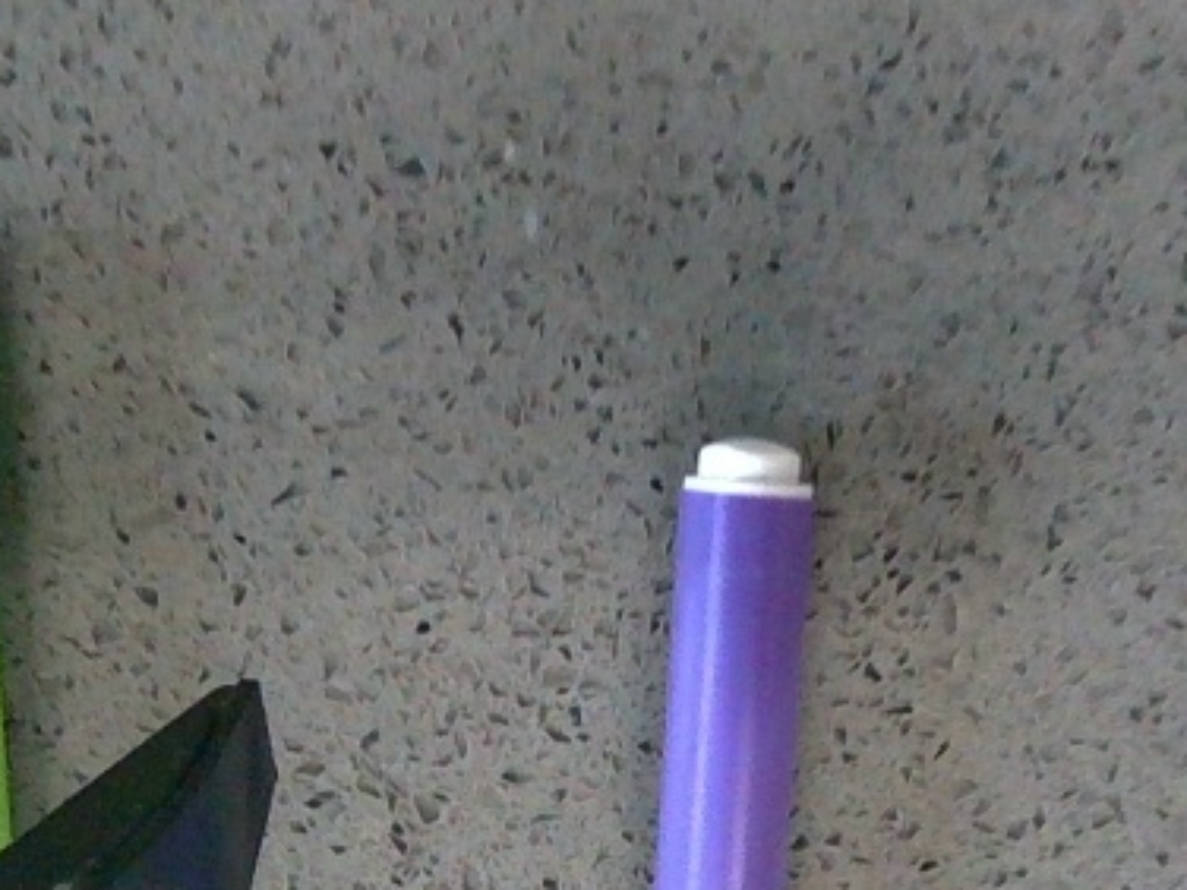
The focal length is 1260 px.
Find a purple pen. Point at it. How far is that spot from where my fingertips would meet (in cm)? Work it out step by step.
Where the fingertips would meet: pixel (756, 737), depth: about 10.2 cm
Purple pen: pixel (749, 509), depth: about 14.0 cm
Ahead = object depth - fingertip depth = 14.0 - 10.2 = 3.8 cm
Right of the fingertips: about 0.3 cm
Down from the fingertips: about -1.7 cm
Total distance = sqrt(ahead^2 + right^2 + down^2) = sqrt(3.8^2 + 0.3^2 + (-1.7)^2) = 4.2 cm
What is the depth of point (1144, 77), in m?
0.148
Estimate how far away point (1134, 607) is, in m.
0.149
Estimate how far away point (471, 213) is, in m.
0.151
